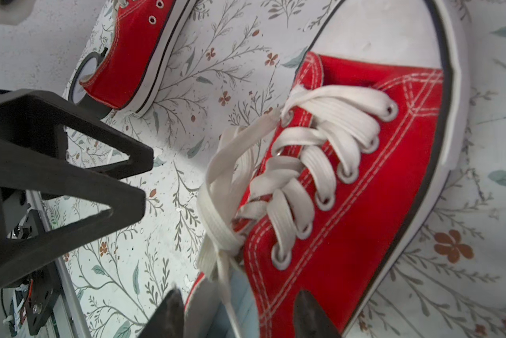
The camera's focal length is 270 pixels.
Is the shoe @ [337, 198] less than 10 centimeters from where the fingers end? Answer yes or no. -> yes
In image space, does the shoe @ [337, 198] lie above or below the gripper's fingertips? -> above
